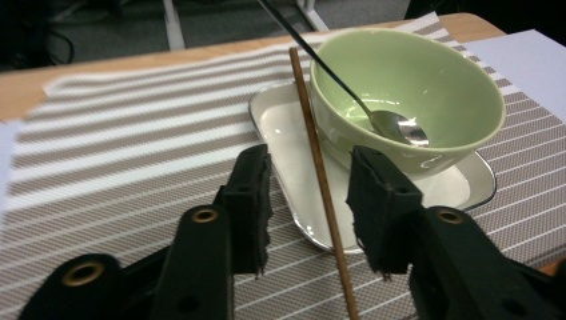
(1) Now determine: the spot at pixel 319,207 or the spot at pixel 224,63, which is farther from the camera? Reply in plain English.
Solution: When the spot at pixel 319,207 and the spot at pixel 224,63 are compared by camera distance, the farther is the spot at pixel 224,63.
(2) Checking: how far is the spot at pixel 86,206 from my camera right now? Reply in plain English.
Solution: The depth of the spot at pixel 86,206 is 18.7cm.
(3) From the camera, how far is the spot at pixel 406,123? Reply in plain English.
Solution: In camera coordinates, the spot at pixel 406,123 has a depth of 22.4cm.
(4) does the spot at pixel 26,256 exceed 10cm in distance from the camera
(Y/N)
Solution: Y
(5) Range to the spot at pixel 426,202? Reply in plain English.
Solution: From where the picture was taken, the spot at pixel 426,202 is about 20.6cm away.
(6) How far into the scene is the spot at pixel 192,16, counting from the camera? Reply in plain English.
Solution: In this image, the depth of the spot at pixel 192,16 is roughly 153.3cm.
(7) Please determine how far apart the spot at pixel 192,16 and the spot at pixel 319,207 are. Reply in plain English.
Solution: A straight line from the spot at pixel 192,16 to the spot at pixel 319,207 would be 163.6cm long.
(8) What's the 3D distance the spot at pixel 426,202 to the spot at pixel 26,256? Reply in plain English.
Solution: The straight-line distance between the spot at pixel 426,202 and the spot at pixel 26,256 is 25.4cm.
